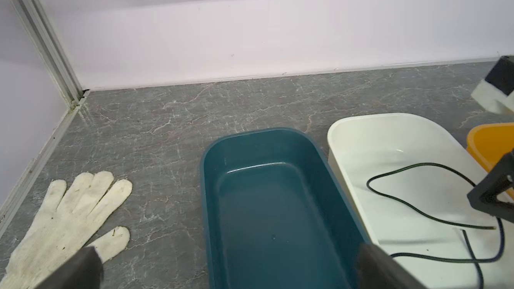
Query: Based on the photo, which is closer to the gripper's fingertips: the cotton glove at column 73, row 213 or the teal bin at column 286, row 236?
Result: the teal bin
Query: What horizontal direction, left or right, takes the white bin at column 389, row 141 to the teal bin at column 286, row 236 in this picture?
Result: left
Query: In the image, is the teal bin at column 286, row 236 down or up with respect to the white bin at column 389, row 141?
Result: down
